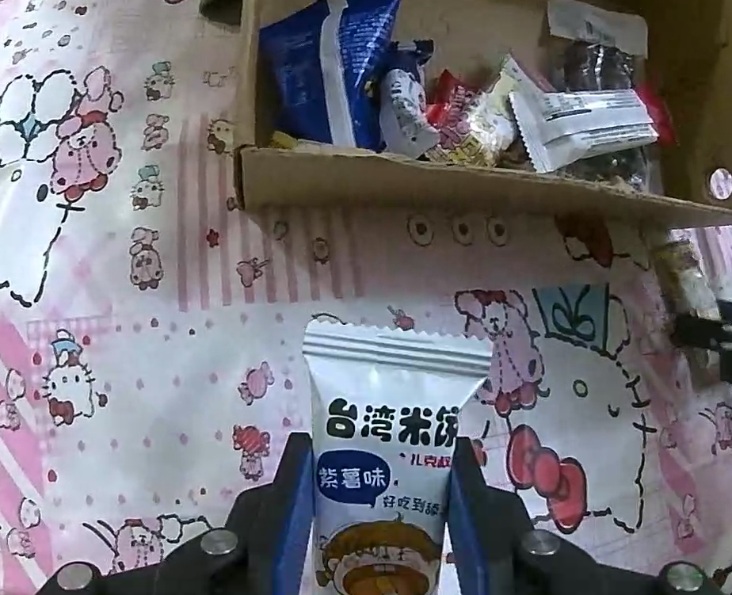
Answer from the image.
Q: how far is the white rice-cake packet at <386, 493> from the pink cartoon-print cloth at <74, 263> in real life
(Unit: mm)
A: 169 millimetres
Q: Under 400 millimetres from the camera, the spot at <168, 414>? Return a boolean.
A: True
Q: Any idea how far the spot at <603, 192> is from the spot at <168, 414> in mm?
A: 190 millimetres
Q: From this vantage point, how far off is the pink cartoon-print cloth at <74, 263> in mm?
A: 187 millimetres
